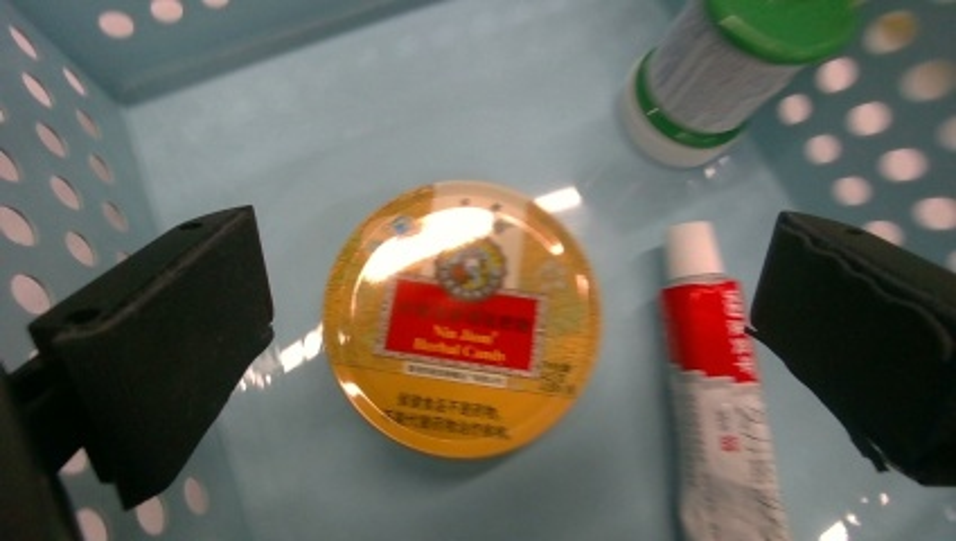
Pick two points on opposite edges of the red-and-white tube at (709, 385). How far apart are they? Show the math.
Real size ≈ 2.2 cm
Edges: (670, 393), (756, 377)
Size in the image = √((756 - 670)² + (393 - 377)²) = 87 px
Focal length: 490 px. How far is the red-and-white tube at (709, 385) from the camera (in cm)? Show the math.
Distance from the camera = focal length × real size / size in the image = 490 × 2.2 / 87 = 12.4 cm
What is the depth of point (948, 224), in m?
0.12
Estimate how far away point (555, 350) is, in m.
0.12
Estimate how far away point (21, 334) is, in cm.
8.8
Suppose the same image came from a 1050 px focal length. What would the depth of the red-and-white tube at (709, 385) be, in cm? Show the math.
Distance from the camera = focal length × real size / size in the image = 1050 × 2.2 / 87 = 26.6 cm
